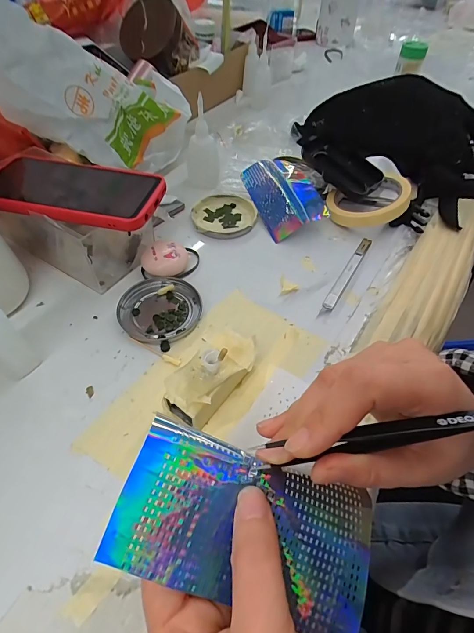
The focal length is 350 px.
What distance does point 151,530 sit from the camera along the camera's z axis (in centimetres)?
15.7

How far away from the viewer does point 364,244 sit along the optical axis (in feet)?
1.365

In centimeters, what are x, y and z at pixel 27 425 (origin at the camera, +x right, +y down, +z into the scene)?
(-16.2, 8.4, 27.2)

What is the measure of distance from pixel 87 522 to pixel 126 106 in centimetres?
41.5

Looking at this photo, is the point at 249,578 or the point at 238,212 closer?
the point at 249,578

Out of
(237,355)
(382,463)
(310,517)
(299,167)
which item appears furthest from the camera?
(299,167)

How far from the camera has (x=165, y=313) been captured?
34.3 centimetres

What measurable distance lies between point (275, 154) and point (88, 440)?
0.493 meters

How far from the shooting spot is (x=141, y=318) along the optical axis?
34.0 centimetres

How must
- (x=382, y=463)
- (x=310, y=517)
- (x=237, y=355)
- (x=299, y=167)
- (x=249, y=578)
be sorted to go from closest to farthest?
(x=249, y=578) → (x=382, y=463) → (x=310, y=517) → (x=237, y=355) → (x=299, y=167)

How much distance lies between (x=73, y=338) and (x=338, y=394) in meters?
0.264

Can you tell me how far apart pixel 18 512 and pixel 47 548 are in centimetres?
3.3

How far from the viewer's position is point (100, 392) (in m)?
0.291

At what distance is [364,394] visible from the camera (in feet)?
0.469

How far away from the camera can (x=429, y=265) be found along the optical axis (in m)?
0.391

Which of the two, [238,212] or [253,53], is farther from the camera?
[253,53]

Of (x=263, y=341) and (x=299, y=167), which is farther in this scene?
(x=299, y=167)

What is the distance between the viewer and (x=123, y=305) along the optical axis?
34.8cm

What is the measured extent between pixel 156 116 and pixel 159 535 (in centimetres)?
44.3

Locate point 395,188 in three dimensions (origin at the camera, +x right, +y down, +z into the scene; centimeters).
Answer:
(20.3, -16.4, 45.1)

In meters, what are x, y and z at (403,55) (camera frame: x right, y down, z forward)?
(0.341, -0.533, 0.716)

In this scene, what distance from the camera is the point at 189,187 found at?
0.499m

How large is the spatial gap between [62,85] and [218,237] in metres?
0.232
